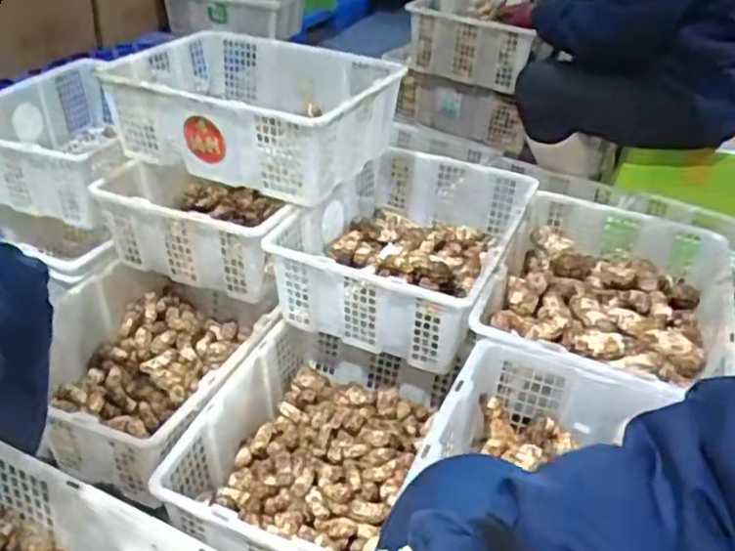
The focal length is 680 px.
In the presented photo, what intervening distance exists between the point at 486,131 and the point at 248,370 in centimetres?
83.8

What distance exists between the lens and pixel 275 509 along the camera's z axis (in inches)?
37.64

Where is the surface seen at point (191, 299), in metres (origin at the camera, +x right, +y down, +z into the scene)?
(-0.334, 0.045, 1.291)

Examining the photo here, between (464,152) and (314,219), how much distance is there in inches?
26.22

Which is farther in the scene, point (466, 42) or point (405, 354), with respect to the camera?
point (466, 42)

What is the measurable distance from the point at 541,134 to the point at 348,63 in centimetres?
62.7

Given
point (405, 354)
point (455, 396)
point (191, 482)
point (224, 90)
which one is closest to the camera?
point (455, 396)

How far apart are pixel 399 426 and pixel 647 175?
33.35 inches

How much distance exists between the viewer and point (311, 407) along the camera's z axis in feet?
3.651

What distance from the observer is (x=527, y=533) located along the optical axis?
1.200 feet

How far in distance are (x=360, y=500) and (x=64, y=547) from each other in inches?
16.53

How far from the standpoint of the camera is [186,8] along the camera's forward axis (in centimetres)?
190.7

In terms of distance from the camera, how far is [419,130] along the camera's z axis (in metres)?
1.640

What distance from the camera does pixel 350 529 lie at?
3.127 feet

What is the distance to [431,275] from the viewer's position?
1.117 metres

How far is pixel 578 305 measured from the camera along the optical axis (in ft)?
3.413

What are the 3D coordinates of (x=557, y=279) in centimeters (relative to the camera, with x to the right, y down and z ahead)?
(30.3, 0.7, 108.8)

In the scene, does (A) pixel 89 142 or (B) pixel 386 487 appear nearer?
(B) pixel 386 487

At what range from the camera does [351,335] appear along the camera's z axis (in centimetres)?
107.0

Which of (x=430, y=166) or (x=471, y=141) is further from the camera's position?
(x=471, y=141)

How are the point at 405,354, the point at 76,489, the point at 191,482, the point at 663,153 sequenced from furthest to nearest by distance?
the point at 663,153 > the point at 405,354 > the point at 191,482 > the point at 76,489

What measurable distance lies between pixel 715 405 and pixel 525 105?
123.1 centimetres

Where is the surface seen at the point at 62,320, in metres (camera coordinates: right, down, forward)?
(-0.506, 0.075, 1.130)
